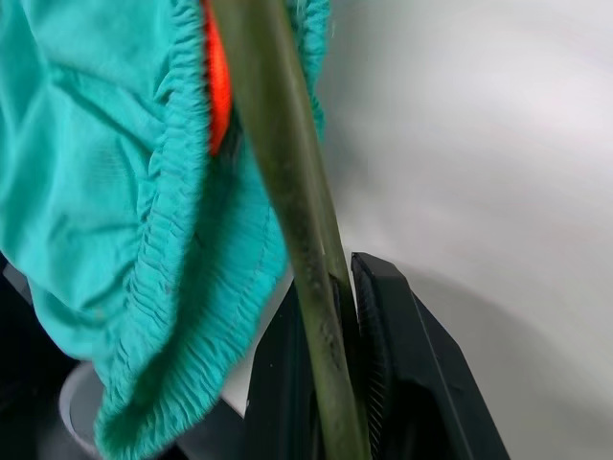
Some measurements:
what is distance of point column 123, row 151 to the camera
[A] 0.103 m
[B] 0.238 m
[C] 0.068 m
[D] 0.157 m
A
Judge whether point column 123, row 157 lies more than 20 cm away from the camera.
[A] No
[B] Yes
A
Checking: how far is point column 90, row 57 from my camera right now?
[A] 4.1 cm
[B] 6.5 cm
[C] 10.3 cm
C
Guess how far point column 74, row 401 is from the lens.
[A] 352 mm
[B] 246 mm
B
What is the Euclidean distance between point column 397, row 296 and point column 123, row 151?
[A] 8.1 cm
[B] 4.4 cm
A
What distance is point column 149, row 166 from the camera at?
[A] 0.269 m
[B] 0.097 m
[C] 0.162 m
B
